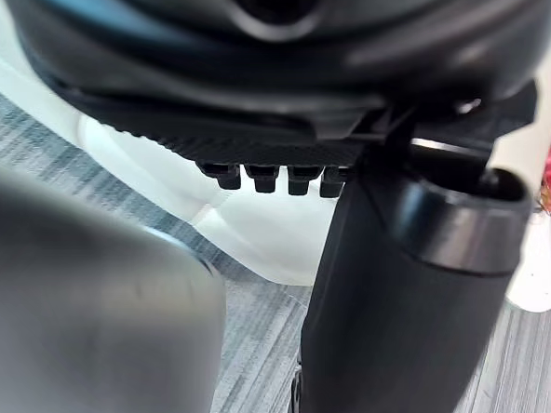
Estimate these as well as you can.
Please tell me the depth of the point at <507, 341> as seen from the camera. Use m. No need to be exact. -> Somewhere near 0.98 m.
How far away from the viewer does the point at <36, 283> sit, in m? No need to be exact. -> Maybe 0.13 m.
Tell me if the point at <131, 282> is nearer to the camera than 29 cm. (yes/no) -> yes
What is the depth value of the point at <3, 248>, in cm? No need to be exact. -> About 12 cm from the camera.
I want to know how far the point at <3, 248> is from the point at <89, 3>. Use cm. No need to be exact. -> Approximately 13 cm.
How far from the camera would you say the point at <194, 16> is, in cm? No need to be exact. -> About 4 cm from the camera.
